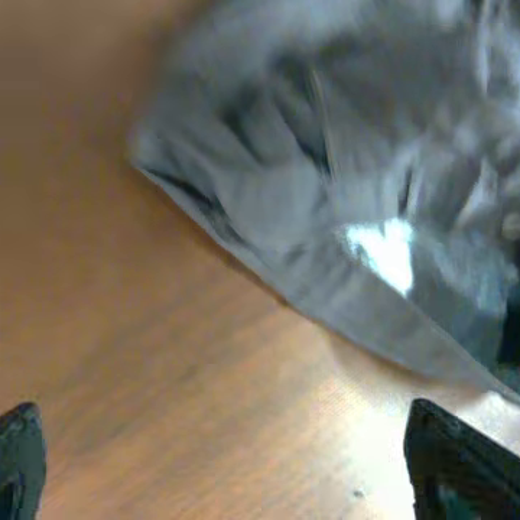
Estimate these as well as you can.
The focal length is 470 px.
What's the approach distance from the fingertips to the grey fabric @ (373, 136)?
Roughly 22.9 cm ahead of the tips.
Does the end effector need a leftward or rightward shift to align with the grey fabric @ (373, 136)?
Right, no doubt.
